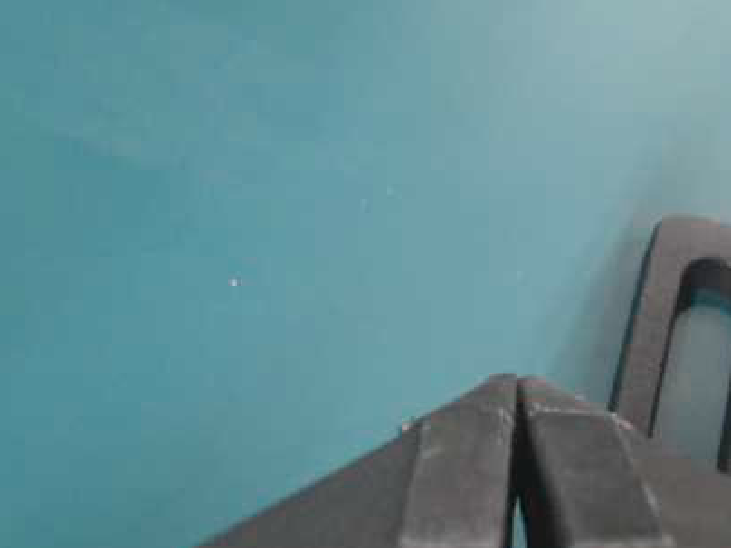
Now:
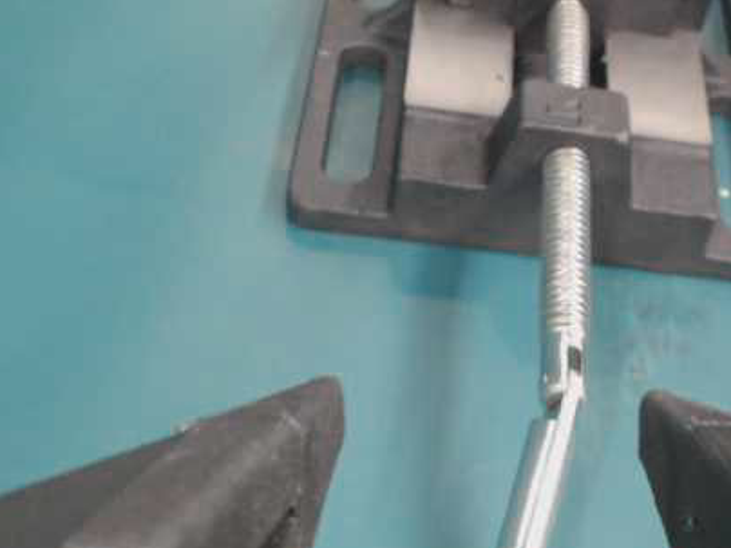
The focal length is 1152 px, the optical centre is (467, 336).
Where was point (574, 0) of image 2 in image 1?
out of view
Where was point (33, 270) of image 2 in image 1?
out of view
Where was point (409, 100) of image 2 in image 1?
out of view
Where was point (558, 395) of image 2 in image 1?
out of view
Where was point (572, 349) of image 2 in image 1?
out of view
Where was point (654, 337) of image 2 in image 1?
out of view
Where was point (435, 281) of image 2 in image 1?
out of view
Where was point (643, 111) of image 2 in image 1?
out of view
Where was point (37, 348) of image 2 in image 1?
out of view
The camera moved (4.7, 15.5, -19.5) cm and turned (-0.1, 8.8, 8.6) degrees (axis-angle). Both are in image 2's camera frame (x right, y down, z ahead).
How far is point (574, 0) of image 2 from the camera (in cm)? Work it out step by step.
Match in image 1: out of view, so can't triangulate
Estimated depth ≈ 37.2 cm
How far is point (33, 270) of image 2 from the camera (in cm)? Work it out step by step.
Match in image 1: out of view, so can't triangulate
Estimated depth ≈ 32.1 cm
